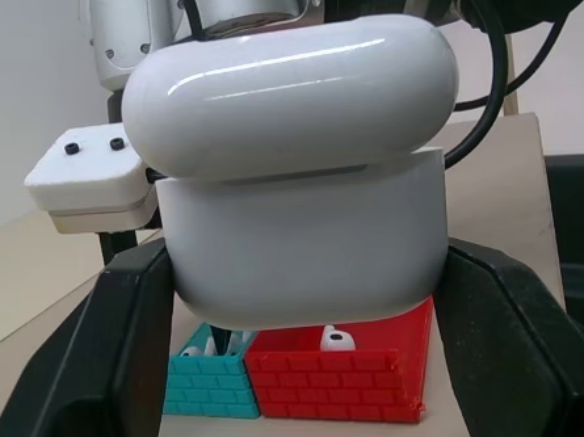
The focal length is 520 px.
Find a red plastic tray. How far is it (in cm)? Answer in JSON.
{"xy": [373, 383], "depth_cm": 21.0}
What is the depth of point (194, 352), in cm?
28.3
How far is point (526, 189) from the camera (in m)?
0.42
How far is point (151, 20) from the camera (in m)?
0.25
